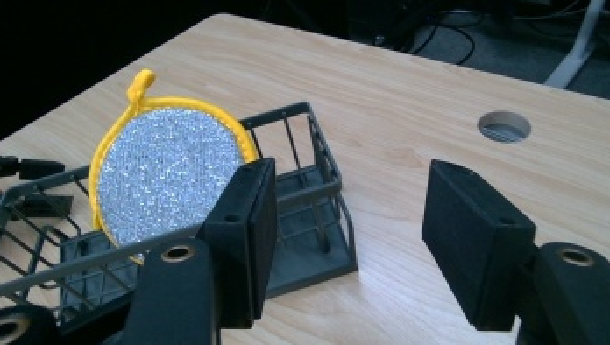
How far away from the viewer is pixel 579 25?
155.8cm

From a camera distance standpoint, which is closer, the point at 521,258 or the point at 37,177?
the point at 521,258

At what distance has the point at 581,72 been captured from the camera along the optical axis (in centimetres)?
134.9

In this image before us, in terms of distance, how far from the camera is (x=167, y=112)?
0.257 metres

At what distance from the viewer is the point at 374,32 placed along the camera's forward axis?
167.0 centimetres

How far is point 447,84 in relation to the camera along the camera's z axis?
436 millimetres

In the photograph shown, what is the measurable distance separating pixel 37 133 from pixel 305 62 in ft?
1.231

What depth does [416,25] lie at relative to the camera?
5.548 feet

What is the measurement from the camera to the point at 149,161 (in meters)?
0.254

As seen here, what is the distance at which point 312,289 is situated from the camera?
0.958ft

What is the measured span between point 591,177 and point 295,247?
0.258 metres

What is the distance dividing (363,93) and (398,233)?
204 mm

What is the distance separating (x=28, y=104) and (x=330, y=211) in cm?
71.1

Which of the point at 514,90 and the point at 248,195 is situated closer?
the point at 248,195

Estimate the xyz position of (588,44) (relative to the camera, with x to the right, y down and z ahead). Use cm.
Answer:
(102.8, -46.5, 133.7)

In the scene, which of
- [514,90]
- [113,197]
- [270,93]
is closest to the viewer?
[113,197]

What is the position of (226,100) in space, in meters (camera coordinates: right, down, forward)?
(-0.100, -0.092, 0.495)

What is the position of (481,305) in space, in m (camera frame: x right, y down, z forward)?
(0.037, 0.028, 0.077)

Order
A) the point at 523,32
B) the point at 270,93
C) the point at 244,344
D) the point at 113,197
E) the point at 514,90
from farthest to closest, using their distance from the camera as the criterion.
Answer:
1. the point at 523,32
2. the point at 270,93
3. the point at 514,90
4. the point at 244,344
5. the point at 113,197

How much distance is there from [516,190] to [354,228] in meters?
0.143

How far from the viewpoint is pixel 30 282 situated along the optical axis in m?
0.221

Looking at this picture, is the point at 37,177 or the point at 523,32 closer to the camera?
the point at 37,177

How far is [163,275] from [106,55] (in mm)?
967
